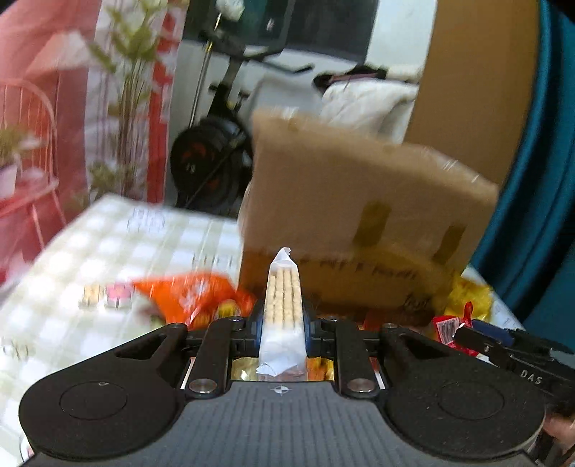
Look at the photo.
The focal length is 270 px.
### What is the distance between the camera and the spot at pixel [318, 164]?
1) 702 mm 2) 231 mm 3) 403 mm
2

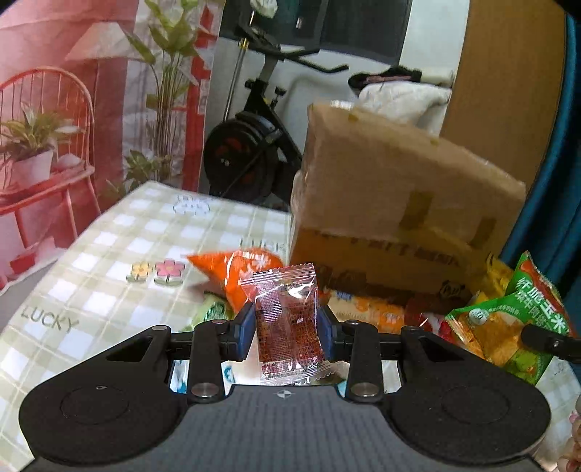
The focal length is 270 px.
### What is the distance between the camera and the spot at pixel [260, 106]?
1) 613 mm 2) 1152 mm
2

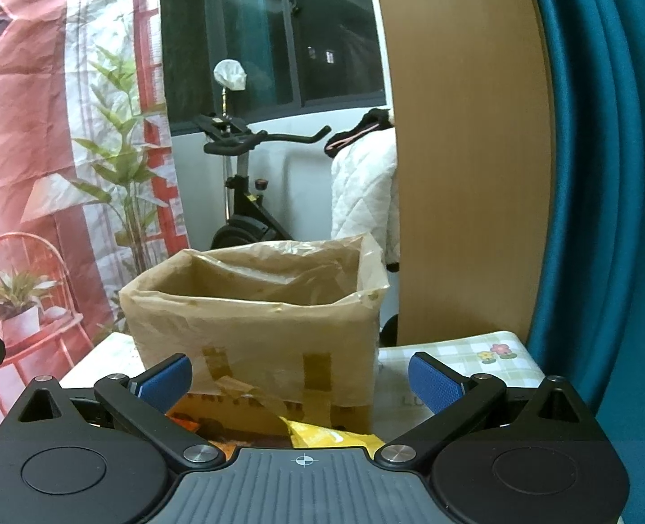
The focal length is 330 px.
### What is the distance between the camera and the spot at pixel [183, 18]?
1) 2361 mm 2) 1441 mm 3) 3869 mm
2

